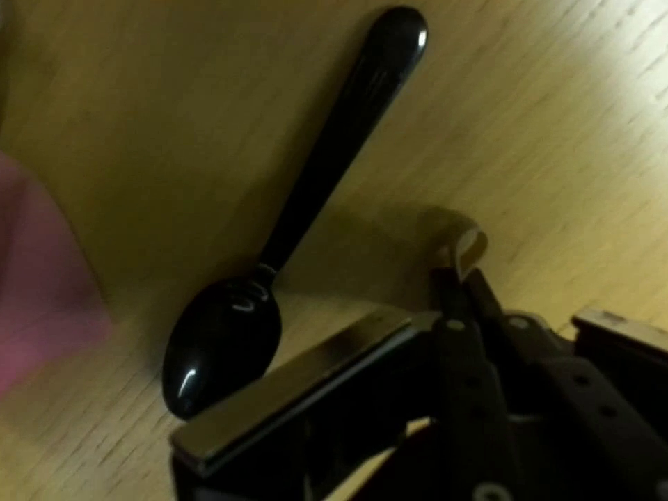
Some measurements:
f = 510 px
The distance between the lens and the pink cloth @ (11, 279) is 18.9 centimeters.
In this image, the depth of point (67, 389) is roughly 21.4 centimeters.
Seen from the camera, the small curled brown strip @ (473, 246) lies at a depth of 17.0 centimeters.
Point (265, 192) has a depth from the camera of 17.4 centimeters.
